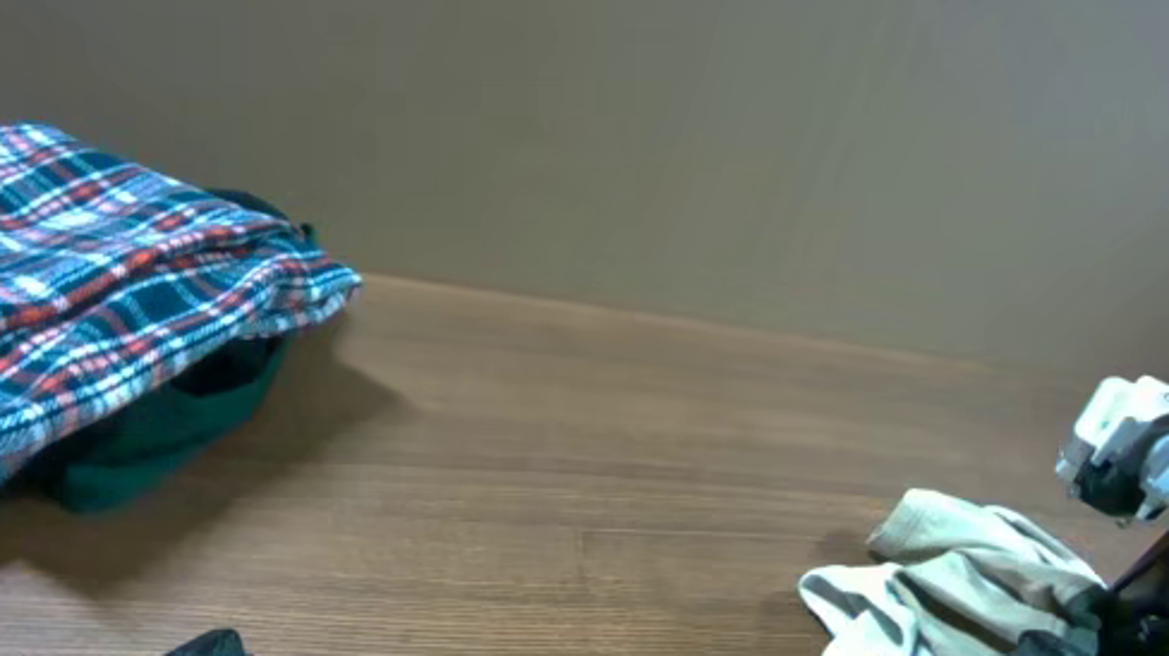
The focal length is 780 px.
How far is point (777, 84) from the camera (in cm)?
55.7
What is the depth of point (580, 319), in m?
0.60
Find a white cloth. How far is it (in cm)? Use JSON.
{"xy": [925, 616], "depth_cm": 36.1}
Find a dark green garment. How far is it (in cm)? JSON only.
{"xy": [104, 465], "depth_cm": 32.6}
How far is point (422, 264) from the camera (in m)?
0.60
